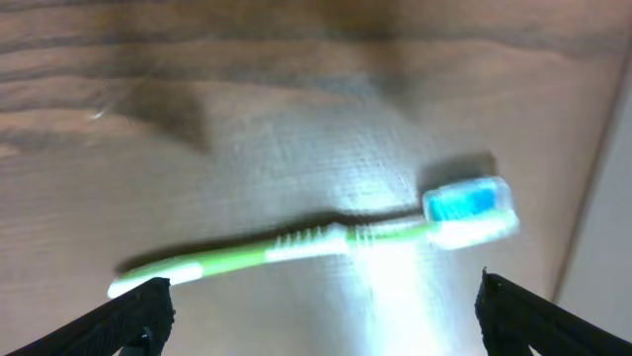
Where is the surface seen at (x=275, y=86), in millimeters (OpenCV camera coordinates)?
(-17, -36, 124)

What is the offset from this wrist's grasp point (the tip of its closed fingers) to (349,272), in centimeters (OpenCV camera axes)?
(1.7, 1.5, 7.1)

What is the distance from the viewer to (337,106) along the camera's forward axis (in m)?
0.128

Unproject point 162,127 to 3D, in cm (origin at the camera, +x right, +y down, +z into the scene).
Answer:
(-6.3, -2.1, 12.9)

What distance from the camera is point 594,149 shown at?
14.2 cm

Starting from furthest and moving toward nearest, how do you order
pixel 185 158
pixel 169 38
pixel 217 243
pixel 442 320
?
pixel 442 320 > pixel 217 243 > pixel 185 158 > pixel 169 38

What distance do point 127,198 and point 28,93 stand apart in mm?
53

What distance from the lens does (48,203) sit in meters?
0.142

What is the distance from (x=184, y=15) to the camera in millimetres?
111

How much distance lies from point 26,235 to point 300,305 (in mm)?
137

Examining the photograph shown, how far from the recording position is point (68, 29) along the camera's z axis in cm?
11.2

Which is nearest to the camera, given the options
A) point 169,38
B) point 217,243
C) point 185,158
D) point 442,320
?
point 169,38

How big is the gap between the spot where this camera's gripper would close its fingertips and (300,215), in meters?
0.058

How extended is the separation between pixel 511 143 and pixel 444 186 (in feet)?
0.108

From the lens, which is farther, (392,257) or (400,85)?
(392,257)

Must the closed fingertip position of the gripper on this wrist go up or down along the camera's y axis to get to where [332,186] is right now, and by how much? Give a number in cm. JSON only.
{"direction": "up", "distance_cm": 3.0}

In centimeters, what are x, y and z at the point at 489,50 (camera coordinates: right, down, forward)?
(6.5, -4.9, 12.1)

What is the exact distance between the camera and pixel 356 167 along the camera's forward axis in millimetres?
141

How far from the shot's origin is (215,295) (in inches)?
6.68

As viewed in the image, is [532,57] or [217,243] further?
[217,243]

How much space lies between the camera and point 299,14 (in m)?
0.113

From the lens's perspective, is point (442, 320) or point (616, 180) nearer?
point (616, 180)

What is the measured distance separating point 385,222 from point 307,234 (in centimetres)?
3.8

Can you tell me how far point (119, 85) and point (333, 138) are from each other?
8.5cm

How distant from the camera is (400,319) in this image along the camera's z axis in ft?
0.605

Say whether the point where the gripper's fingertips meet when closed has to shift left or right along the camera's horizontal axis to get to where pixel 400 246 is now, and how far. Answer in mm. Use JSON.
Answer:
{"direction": "right", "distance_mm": 42}

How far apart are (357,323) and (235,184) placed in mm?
109
